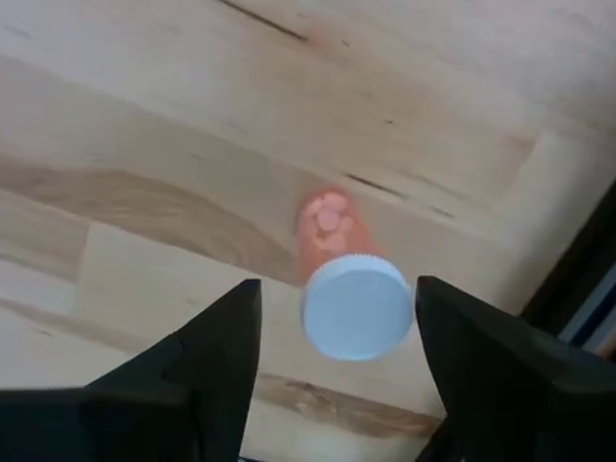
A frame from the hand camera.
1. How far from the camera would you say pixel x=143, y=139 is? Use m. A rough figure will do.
about 0.14 m
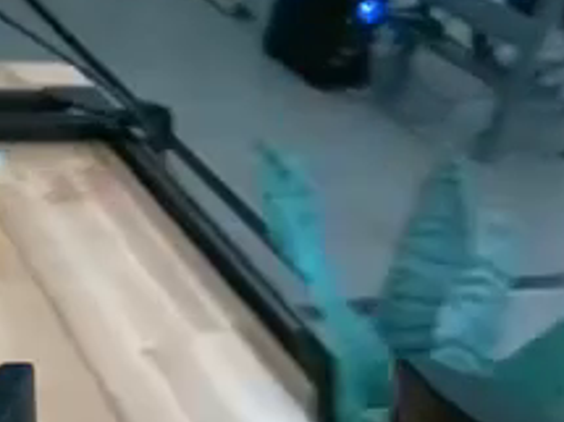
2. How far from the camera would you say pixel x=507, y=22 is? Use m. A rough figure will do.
about 3.60 m
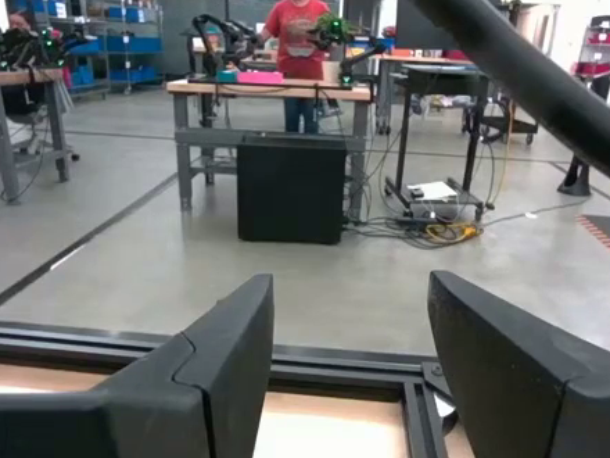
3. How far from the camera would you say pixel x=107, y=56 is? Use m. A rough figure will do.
about 5.78 m
